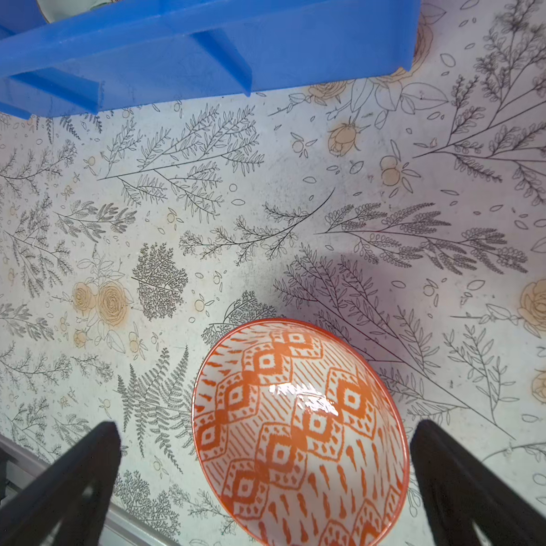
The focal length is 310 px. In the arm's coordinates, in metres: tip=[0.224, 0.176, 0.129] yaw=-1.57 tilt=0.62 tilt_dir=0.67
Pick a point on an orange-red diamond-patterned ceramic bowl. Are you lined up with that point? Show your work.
Orange-red diamond-patterned ceramic bowl: at (297, 426)
Spot straight below the gripper: (331, 355)
Error right in the image ≈ -0.024 m
Error up in the image ≈ -0.047 m
Image right, in the arm's axes = (cos(yaw), sin(yaw)) = (cos(-1.57), sin(-1.57)) = (0.001, -1.000)
Image up, in the arm's axes = (-sin(yaw), cos(yaw)) = (1.000, 0.001)
Move = error right · image right + error up · image up = -0.024 · (0.001, -1.000) + (-0.047) · (1.000, 0.001) = (-0.047, 0.024) m
Goal = tip + move = (0.224, 0.176) + (-0.047, 0.024) = (0.177, 0.200) m
Length of the move = √((-0.047)² + 0.024²) = 0.053 m
Lined up (within 0.02 m)? 0.053 ≥ 0.02, so no
